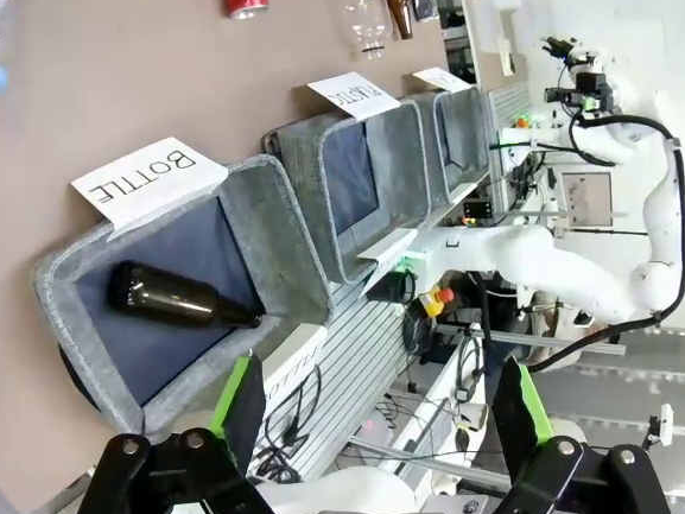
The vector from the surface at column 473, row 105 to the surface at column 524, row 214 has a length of 48.6 in.
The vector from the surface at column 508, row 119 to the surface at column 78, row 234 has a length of 86.9 in.
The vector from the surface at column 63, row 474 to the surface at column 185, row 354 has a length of 8.2 in.
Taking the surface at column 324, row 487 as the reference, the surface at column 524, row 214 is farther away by 62.9 in.
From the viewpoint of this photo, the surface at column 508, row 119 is 83.2 in away.
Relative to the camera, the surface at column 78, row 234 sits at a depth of 14.7 in.
